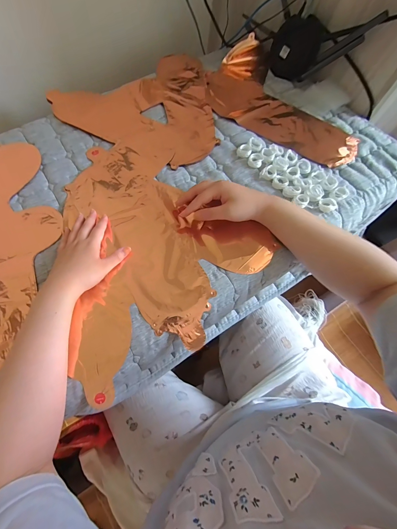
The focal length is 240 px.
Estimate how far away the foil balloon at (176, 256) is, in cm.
42.6
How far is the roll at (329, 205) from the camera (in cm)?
44.5
